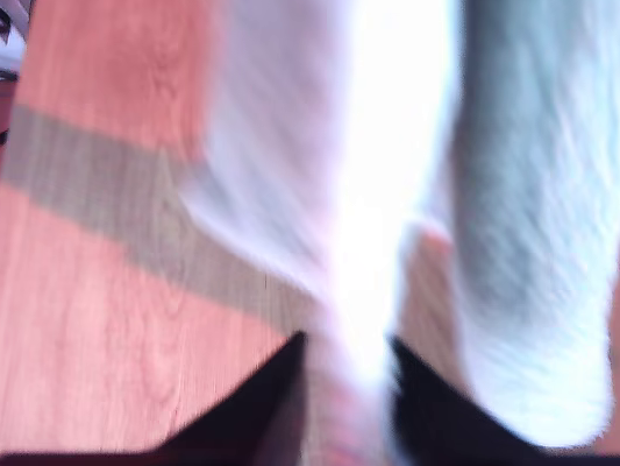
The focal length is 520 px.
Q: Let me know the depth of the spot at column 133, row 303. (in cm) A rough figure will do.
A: ~31 cm
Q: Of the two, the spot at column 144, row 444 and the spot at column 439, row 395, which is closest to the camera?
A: The spot at column 439, row 395
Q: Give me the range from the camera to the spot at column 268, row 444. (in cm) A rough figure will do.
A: ~9 cm
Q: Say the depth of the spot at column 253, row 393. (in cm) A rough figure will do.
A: ~10 cm
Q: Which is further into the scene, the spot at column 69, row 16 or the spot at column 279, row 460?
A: The spot at column 69, row 16
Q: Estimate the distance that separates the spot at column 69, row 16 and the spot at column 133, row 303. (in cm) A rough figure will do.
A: ~23 cm
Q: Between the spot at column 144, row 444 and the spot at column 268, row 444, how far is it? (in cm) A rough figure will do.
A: ~22 cm
